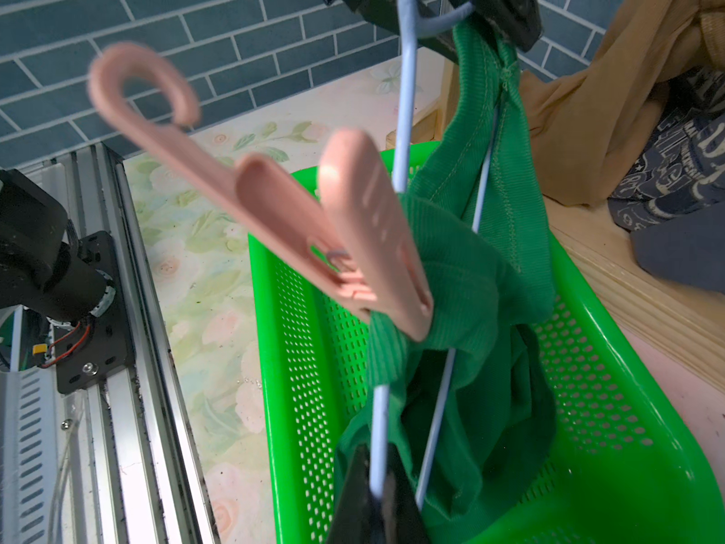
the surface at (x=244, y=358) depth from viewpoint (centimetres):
33.4
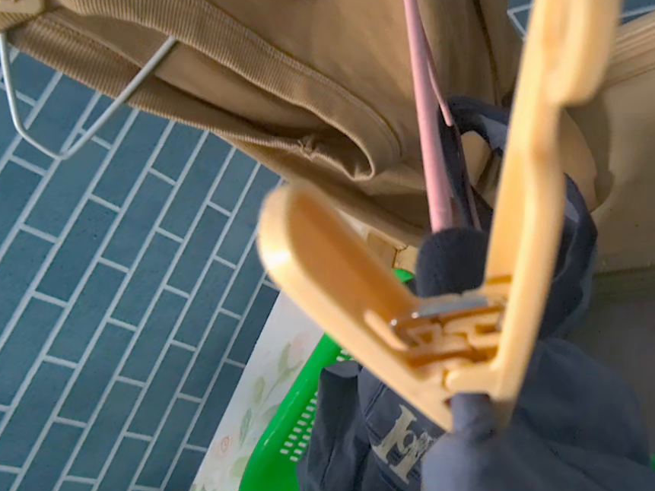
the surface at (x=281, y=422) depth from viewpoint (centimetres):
50.7
